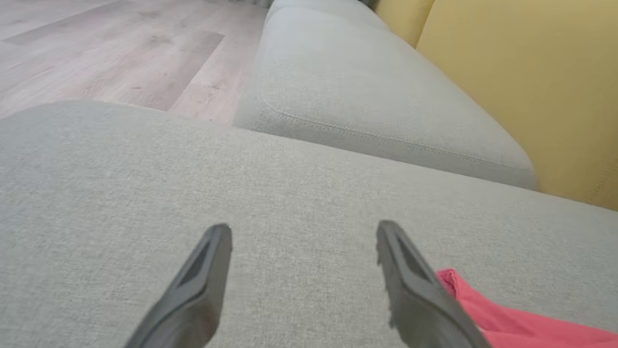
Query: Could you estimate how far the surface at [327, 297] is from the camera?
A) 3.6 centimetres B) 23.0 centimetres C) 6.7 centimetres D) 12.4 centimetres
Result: B) 23.0 centimetres
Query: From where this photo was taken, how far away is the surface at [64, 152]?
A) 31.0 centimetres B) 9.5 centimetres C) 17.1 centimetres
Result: A) 31.0 centimetres
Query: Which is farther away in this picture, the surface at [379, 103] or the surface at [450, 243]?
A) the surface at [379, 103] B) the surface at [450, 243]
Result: A) the surface at [379, 103]
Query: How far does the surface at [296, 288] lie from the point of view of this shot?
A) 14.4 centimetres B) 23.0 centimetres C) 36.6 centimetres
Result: B) 23.0 centimetres
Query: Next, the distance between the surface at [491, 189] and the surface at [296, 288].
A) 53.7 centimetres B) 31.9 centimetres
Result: B) 31.9 centimetres
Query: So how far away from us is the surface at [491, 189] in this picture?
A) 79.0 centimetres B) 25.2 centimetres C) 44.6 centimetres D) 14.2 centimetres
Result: C) 44.6 centimetres
